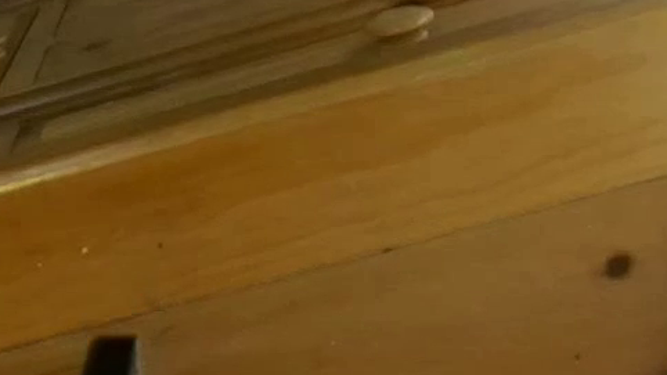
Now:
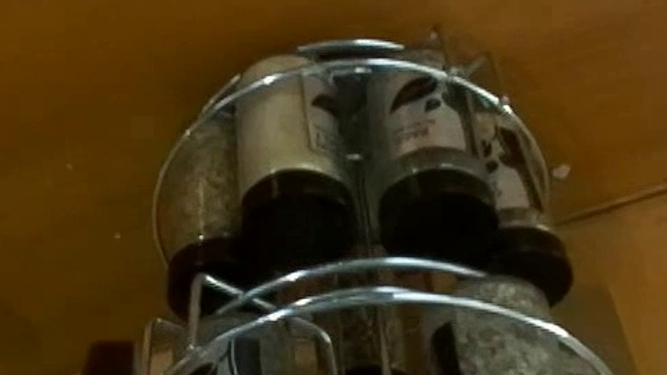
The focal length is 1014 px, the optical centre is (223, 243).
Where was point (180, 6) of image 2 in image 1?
out of view
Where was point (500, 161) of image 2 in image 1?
out of view
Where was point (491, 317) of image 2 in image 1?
out of view
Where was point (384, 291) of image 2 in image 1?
out of view
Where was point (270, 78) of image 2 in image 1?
out of view
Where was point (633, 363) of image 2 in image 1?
out of view
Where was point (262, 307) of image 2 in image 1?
out of view
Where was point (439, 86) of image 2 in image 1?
out of view
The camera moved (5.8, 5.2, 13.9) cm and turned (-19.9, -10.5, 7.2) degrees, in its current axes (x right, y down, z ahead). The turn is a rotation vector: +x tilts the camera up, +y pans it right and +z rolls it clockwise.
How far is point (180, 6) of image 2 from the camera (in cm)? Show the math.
Match in image 1: out of view, so can't triangulate
Depth ≈ 43.7 cm
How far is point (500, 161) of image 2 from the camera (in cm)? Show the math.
Match in image 1: out of view, so can't triangulate
Depth ≈ 43.2 cm
